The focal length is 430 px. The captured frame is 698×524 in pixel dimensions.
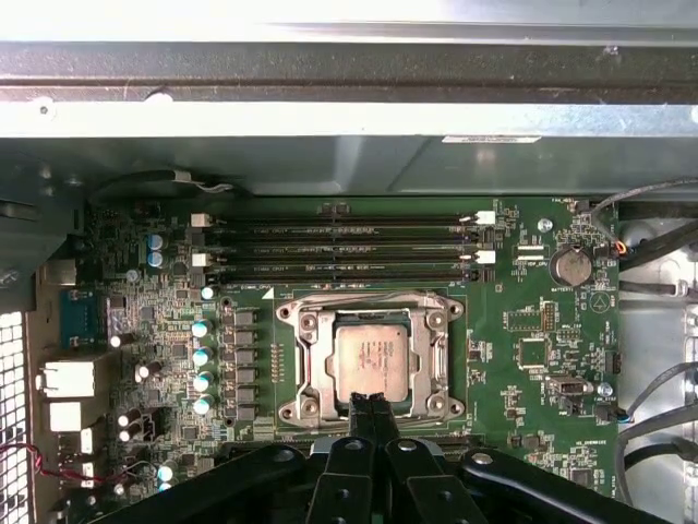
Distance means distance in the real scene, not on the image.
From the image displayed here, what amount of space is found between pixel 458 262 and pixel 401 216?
1.61 inches

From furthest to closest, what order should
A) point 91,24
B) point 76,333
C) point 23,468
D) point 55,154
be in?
point 76,333, point 23,468, point 55,154, point 91,24

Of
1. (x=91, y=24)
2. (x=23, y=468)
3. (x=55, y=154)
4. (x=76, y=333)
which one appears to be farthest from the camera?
(x=76, y=333)

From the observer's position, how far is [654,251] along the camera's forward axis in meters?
0.257

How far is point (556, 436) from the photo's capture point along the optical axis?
9.83 inches

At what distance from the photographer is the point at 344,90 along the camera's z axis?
0.089 meters

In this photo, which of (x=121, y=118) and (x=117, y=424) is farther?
(x=117, y=424)

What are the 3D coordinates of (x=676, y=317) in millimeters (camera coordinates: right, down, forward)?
(205, 29, 266)

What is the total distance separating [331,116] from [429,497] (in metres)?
0.079

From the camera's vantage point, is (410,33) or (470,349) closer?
(410,33)

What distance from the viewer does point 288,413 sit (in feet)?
0.799

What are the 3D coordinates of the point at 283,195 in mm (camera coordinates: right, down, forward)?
(-34, -40, 231)

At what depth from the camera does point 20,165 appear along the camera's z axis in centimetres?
15.1

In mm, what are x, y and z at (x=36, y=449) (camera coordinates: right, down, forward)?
(-148, 85, 203)

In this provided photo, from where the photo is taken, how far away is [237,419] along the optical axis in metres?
0.235

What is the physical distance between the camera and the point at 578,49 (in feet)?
0.295

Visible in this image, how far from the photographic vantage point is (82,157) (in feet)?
0.505

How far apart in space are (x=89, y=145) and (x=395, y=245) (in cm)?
15.2

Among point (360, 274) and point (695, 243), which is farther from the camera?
point (695, 243)

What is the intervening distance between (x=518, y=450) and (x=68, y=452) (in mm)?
247

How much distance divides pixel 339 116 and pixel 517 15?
4.1cm

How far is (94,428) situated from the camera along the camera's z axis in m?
0.225

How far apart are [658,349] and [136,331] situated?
1.023 feet
